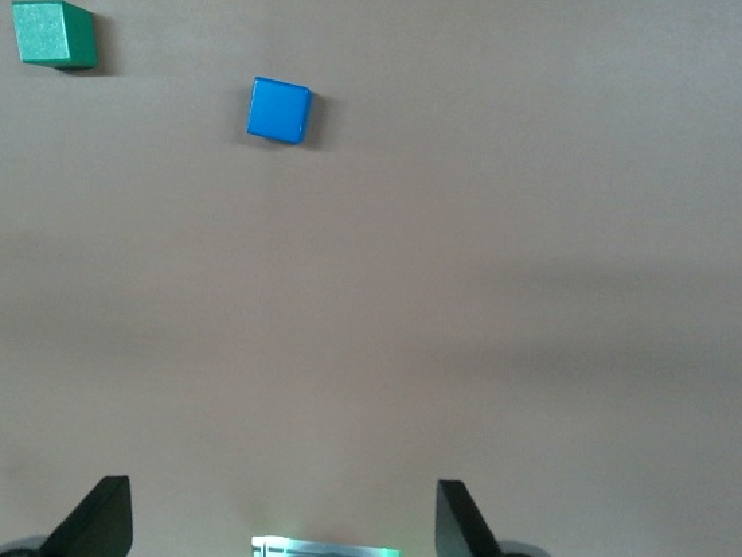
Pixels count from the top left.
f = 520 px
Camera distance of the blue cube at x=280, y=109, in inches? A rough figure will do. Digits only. 19
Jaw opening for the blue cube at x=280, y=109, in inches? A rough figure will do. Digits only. 2
